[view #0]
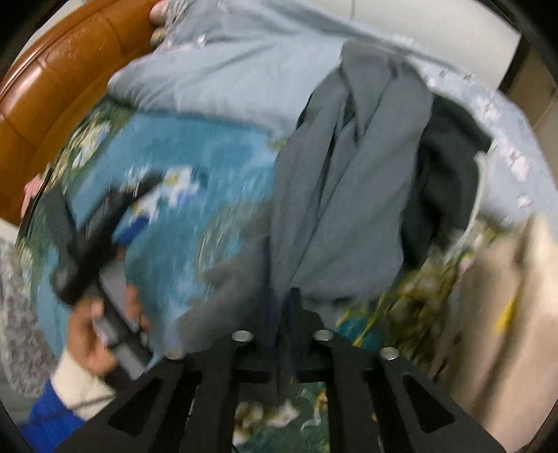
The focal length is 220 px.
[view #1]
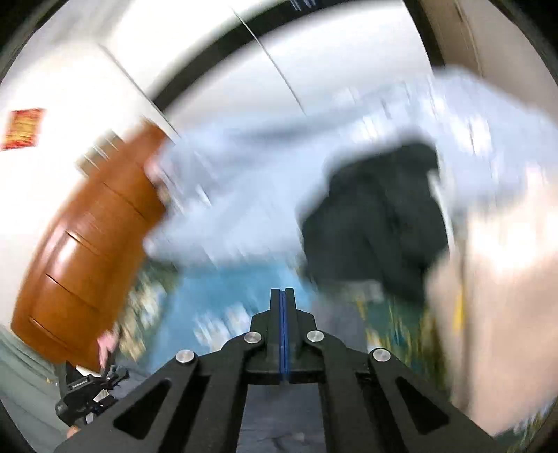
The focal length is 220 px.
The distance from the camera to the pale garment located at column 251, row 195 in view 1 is 66 cm.
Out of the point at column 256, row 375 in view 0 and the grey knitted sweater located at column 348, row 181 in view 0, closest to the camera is the point at column 256, row 375 in view 0.
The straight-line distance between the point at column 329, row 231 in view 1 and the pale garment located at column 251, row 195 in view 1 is 33 cm.
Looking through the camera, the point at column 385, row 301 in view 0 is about 24 cm away.
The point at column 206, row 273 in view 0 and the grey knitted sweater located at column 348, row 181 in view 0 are 22 cm apart.
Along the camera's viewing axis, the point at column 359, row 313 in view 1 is 35 cm out.
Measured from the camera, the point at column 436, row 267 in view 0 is 23 cm away.
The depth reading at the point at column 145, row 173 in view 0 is 36 cm.
